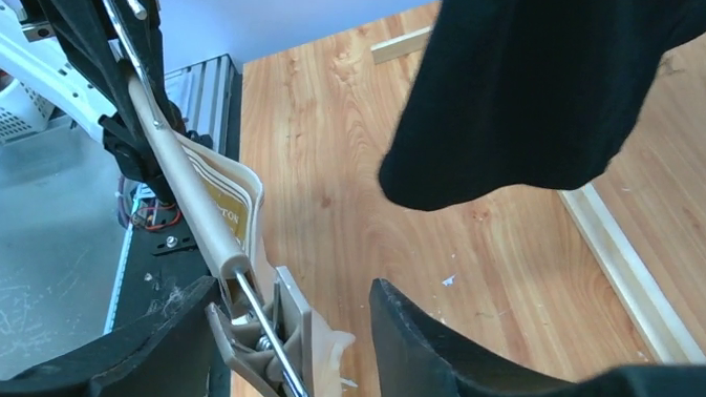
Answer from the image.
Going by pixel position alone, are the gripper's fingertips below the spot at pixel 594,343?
No
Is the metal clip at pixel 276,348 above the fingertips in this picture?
No
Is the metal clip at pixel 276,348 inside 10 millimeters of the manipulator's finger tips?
No
